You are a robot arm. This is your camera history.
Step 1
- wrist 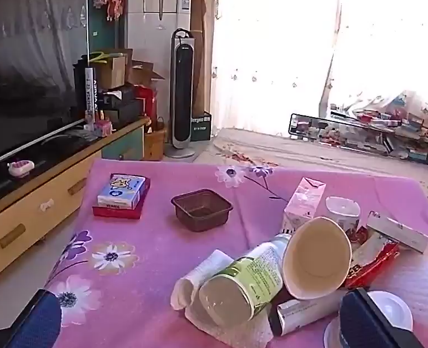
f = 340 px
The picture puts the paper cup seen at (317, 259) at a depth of 31 cm.
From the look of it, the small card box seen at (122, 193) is 48 cm from the camera.
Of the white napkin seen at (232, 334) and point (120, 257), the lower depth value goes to the white napkin seen at (232, 334).
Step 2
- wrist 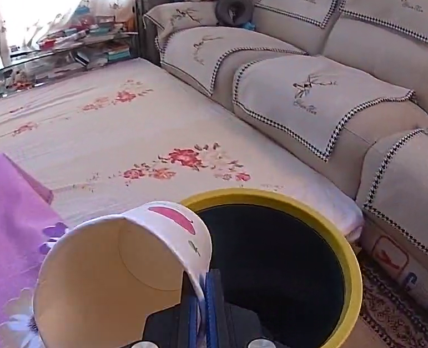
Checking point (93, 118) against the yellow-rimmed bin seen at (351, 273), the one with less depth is the yellow-rimmed bin seen at (351, 273).
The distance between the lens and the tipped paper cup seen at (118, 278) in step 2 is 14 cm.
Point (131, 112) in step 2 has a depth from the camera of 167 cm.
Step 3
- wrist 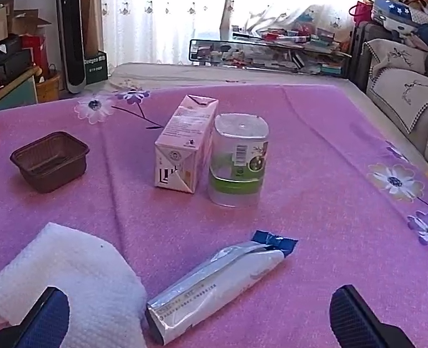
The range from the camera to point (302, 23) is 266 cm.
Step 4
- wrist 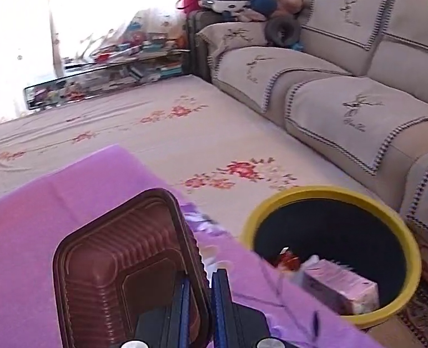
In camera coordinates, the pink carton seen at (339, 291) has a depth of 37 cm.
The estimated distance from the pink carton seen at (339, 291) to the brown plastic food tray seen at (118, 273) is 32 cm.
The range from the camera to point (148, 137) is 172 cm.
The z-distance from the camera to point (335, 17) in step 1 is 258 cm.
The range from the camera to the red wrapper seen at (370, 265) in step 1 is 31 cm.
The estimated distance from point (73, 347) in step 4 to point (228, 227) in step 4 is 103 cm.
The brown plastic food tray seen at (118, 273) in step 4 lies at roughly 14 cm from the camera.
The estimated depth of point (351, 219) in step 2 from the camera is 104 cm.
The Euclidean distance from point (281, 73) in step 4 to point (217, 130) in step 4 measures 45 cm.
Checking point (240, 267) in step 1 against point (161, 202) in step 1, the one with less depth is point (240, 267) in step 1.
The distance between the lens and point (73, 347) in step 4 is 11 cm.
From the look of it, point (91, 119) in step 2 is 162 cm from the camera.
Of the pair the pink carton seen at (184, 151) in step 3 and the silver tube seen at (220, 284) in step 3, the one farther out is the pink carton.
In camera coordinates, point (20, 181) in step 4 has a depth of 142 cm.
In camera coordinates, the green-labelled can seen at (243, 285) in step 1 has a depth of 27 cm.
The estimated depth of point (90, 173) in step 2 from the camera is 125 cm.
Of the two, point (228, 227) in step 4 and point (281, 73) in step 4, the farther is point (281, 73) in step 4.
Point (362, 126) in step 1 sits 259 cm from the camera.
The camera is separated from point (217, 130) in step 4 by 176 cm.
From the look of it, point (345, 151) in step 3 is 41 cm from the camera.
